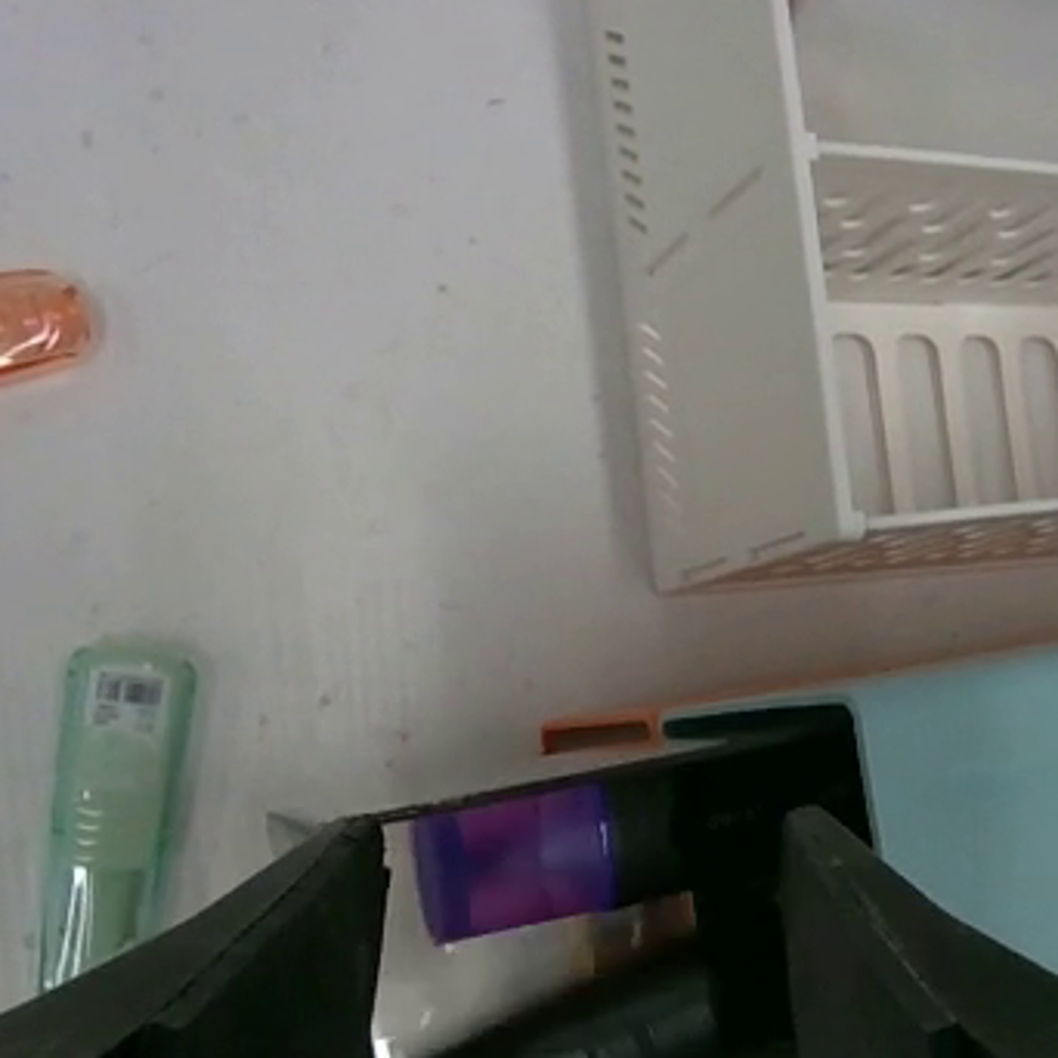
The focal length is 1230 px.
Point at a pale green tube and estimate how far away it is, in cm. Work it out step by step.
Location: (128, 694)
Endpoints: (52, 810), (172, 827)
Span in the image = √((172 - 52)² + (827 - 810)²) = 121 px
Real span ≈ 2.5 cm
Distance = focal length · real span / span in the image = 1230 · 2.5 / 121 = 25.4 cm
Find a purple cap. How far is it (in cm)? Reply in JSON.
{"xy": [567, 877], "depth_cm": 19.4}
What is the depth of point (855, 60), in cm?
26.6
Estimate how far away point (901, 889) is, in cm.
11.6
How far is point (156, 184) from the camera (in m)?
0.29
